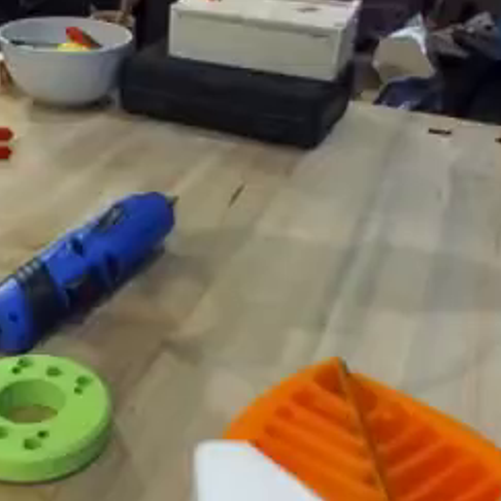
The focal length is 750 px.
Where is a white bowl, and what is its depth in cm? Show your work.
Pixel: (67, 79)
Edges: (7, 60), (122, 60)
Size in the image = 122 - 7 = 115 px
Physical size ~ 12.6 cm
Depth = focal length * physical size / size in the image = 750 * 12.6 / 115 = 82.2 cm
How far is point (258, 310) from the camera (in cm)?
53.3
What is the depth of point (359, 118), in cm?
88.6
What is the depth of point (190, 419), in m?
0.435
